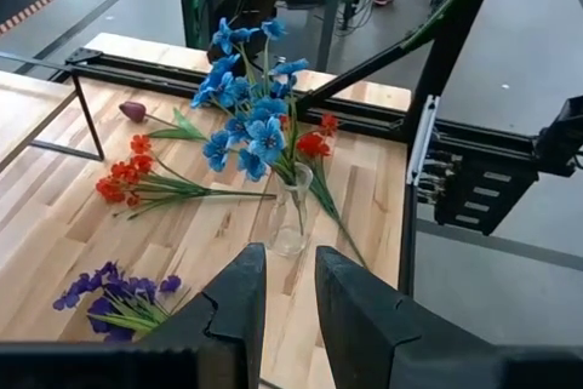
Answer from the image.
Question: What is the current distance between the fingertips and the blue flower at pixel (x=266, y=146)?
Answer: 0.219 meters.

